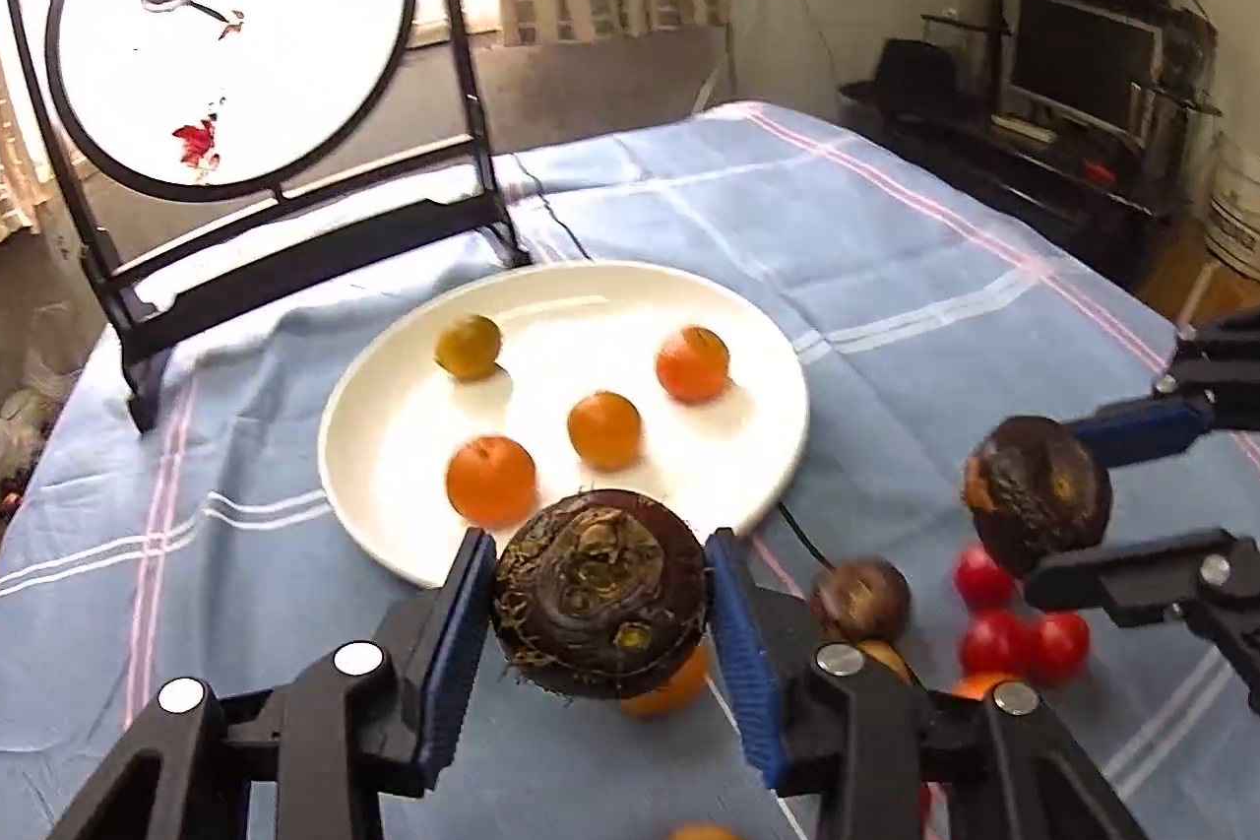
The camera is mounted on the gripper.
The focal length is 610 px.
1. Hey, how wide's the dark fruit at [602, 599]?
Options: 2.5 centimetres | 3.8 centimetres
3.8 centimetres
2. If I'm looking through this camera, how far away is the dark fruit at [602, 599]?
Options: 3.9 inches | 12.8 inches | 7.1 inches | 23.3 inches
3.9 inches
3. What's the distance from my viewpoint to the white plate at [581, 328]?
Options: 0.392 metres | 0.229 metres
0.392 metres
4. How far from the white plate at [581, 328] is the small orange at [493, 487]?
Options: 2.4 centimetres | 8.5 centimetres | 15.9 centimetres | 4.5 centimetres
15.9 centimetres
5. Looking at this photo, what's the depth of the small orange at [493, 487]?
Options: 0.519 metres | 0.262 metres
0.262 metres
